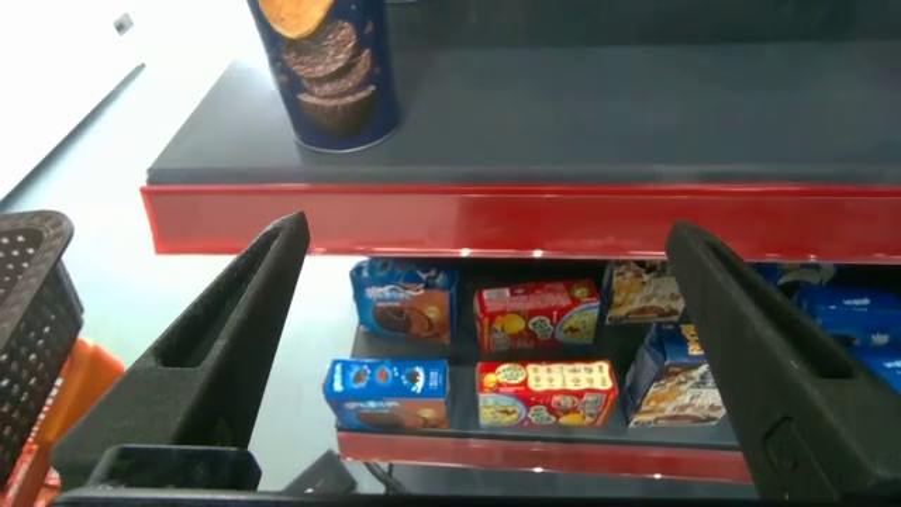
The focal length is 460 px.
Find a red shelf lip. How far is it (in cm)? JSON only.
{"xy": [780, 220], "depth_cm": 23.1}
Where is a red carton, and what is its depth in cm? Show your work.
Pixel: (537, 393)
Endpoints: (477, 392), (617, 392)
Apparent size = 617 − 477 = 140 px
Real size ≈ 14.9 cm
Distance = focal length × real size ÷ apparent size = 460 × 14.9 ÷ 140 = 49.0 cm
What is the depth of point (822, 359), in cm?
8.1
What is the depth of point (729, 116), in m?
0.256
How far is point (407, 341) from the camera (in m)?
0.625
